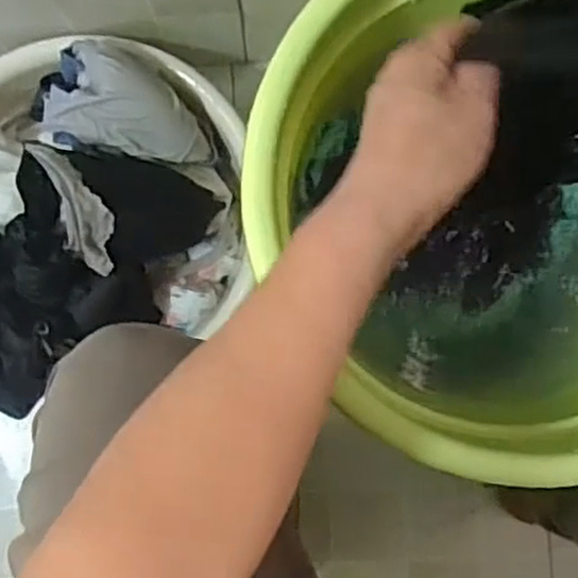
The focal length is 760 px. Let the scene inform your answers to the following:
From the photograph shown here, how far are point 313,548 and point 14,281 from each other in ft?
1.395

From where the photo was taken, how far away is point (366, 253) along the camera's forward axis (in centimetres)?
33.1

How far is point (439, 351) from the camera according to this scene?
60.2 centimetres

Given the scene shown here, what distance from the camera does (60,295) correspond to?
627mm

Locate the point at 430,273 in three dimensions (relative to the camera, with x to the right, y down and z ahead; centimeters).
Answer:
(11.0, -1.2, 60.3)

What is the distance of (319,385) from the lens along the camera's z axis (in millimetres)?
321

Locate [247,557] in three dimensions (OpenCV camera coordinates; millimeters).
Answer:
(-17, 107, 304)

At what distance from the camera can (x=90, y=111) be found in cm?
61.6

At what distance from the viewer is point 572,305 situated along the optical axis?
0.601m

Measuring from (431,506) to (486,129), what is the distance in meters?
0.568

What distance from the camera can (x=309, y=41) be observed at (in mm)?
476

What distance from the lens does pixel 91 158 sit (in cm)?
64.9

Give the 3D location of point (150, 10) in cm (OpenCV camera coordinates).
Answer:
(-11.6, -23.2, 63.3)

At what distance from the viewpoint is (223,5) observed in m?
0.637
